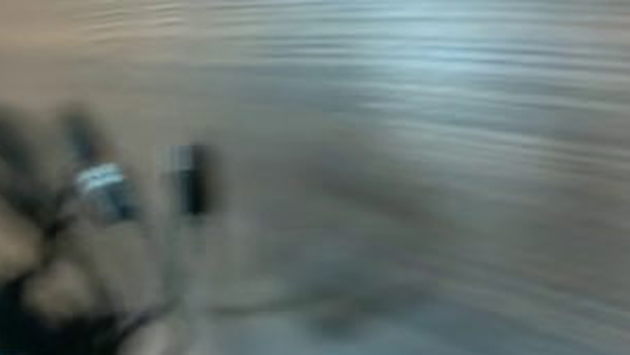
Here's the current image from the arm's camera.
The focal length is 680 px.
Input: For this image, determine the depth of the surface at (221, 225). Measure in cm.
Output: 27.4 centimetres
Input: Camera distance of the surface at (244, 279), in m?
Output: 0.267 metres
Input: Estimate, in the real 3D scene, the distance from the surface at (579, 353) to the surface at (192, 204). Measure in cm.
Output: 16.7 centimetres
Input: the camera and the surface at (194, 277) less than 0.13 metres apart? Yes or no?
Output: no
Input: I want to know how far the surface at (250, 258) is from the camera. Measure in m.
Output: 0.263 metres
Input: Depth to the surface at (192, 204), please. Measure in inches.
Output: 11.3 inches
